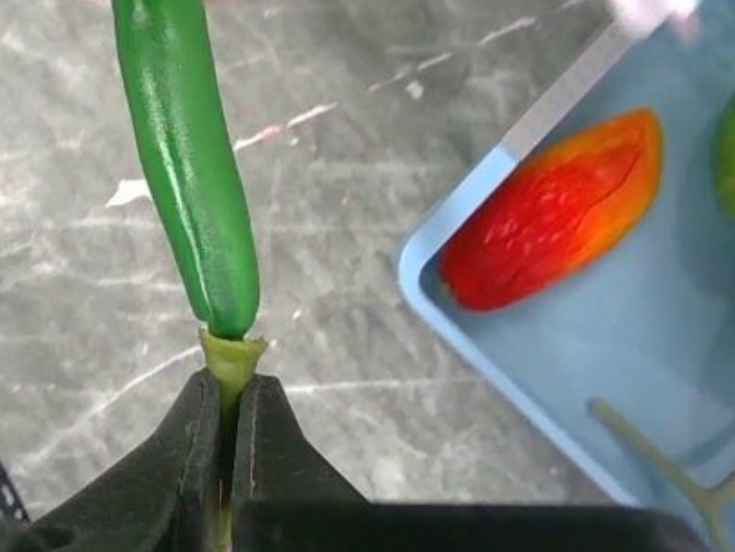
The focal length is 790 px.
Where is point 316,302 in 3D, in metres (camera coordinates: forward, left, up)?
(0.380, 0.026, -0.013)

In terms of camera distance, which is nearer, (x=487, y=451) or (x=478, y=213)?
(x=478, y=213)

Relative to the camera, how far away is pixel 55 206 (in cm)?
35.4

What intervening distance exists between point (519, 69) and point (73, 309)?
238 mm

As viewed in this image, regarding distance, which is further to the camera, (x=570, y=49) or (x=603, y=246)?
(x=570, y=49)

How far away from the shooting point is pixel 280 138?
0.366 m

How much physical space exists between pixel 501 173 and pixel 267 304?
134mm

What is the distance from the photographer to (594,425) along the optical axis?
1.330 ft

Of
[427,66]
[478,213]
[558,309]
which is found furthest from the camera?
[558,309]

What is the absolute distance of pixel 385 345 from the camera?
0.388m

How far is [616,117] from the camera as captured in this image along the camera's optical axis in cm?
38.7

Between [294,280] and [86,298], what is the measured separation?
0.328 ft

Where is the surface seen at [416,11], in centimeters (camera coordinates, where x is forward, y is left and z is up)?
(36.7, -2.1, 12.1)

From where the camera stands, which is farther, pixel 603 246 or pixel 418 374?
pixel 418 374

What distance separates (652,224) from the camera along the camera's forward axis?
0.395 metres

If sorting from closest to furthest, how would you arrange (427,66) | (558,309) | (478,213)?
(478,213)
(427,66)
(558,309)

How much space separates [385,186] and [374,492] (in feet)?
0.502

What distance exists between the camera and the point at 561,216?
343mm

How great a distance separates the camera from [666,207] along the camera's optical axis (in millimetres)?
395

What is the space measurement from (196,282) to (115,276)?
24.7 cm

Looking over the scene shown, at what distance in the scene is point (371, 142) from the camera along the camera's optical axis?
37.3cm

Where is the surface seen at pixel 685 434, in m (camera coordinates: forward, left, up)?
(0.415, -0.157, -0.080)

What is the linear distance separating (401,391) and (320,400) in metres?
0.041
